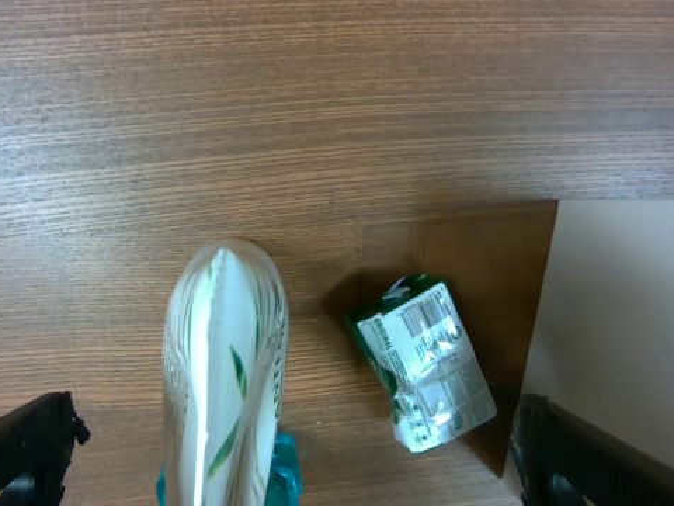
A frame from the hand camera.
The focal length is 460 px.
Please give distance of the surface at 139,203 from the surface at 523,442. 214 mm
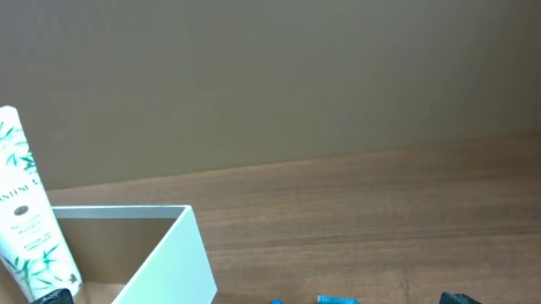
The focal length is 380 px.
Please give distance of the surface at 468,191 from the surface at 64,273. 460 mm
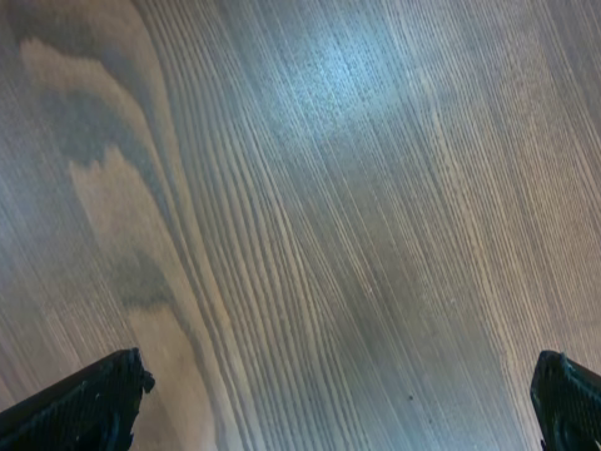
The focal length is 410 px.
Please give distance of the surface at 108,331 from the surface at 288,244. 168 mm
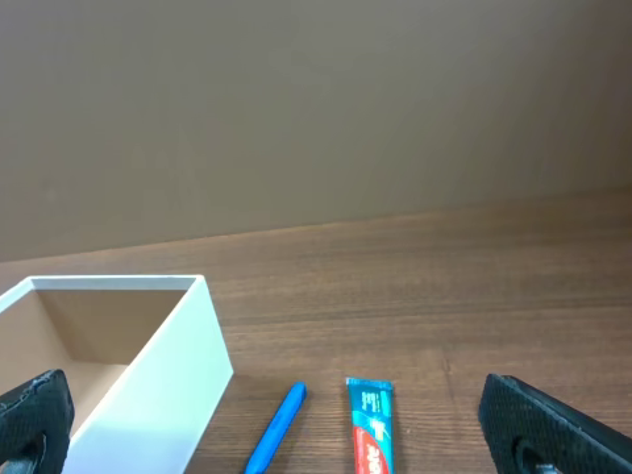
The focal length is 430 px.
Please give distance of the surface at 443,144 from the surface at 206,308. 393 mm
